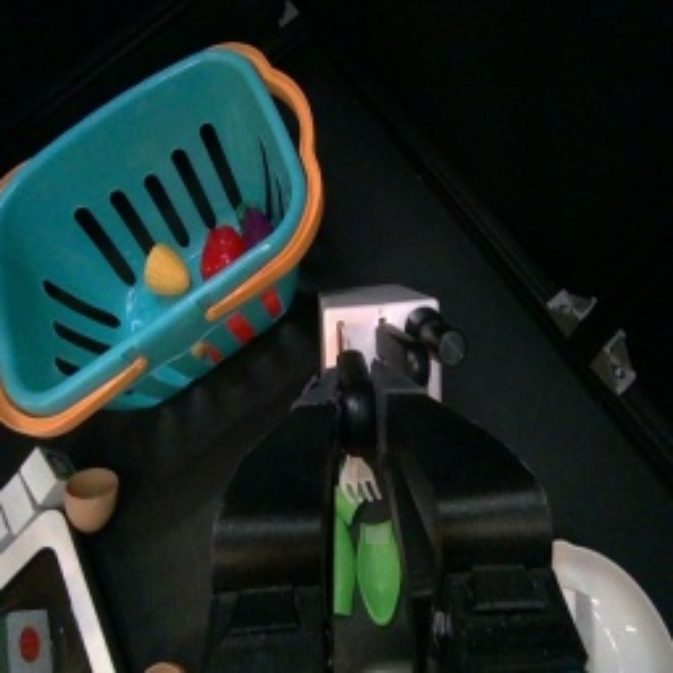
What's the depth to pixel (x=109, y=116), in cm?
35.3 centimeters
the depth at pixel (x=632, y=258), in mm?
269 millimeters
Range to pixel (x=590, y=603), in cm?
27.5 centimeters
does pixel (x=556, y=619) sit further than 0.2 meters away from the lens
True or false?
False
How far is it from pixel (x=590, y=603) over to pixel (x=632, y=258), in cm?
17.5 centimeters
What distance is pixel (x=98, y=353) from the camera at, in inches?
16.0 inches
